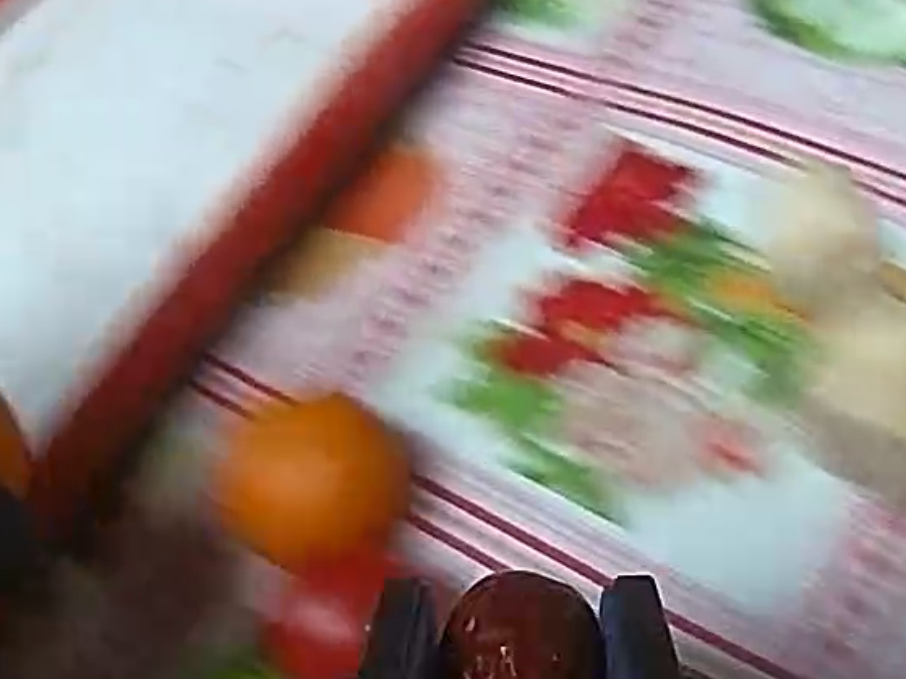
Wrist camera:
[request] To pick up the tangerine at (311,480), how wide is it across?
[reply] Roughly 3.8 cm
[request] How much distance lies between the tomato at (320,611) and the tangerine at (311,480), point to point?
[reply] Roughly 2.6 cm
